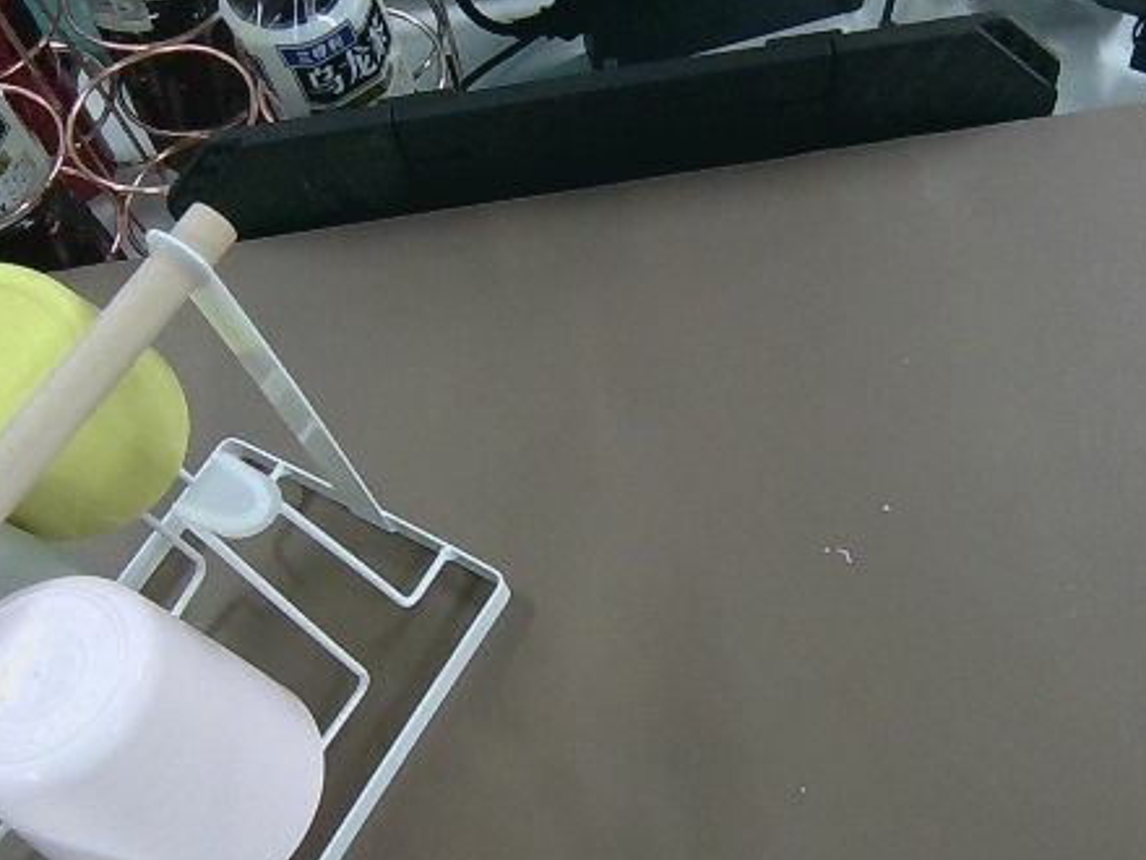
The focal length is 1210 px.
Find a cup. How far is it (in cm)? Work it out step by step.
Position in the image: (136, 749)
Edges: (50, 858), (200, 633)
Size in pixels = √((200 - 50)² + (858 - 633)²) = 270 px
True size ≈ 6.4 cm
Distance = focal length × true size / size in pixels = 1210 × 6.4 / 270 = 28.7 cm
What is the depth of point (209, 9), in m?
0.570
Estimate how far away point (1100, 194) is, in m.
0.524
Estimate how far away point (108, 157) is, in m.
0.624
